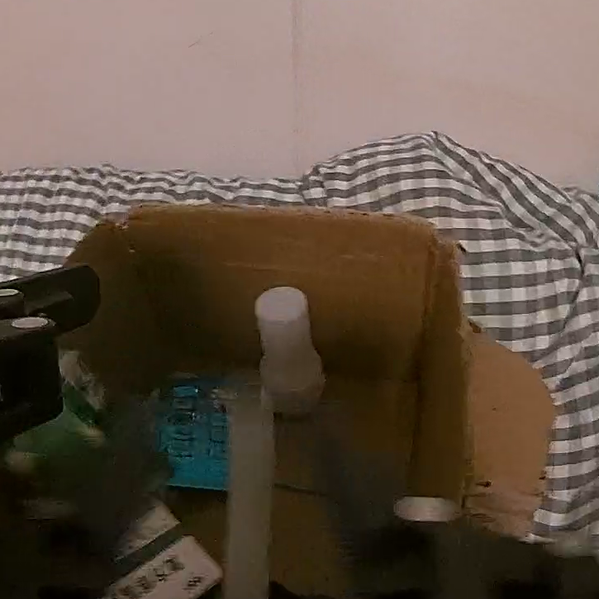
how wide the white plastic bottle at 292,364 is? Use inches.
1.3 inches
How far from the camera would you say the box at 195,259 is? Use inches.
13.3 inches
Length of the straight line joining the white plastic bottle at 292,364 and the cloth at 563,278? Use inches.
8.0 inches
Give me the range from the camera to the cloth at 563,278. Use inches.
12.0 inches
From the camera, how far is the white plastic bottle at 292,364? Use inches.
12.6 inches
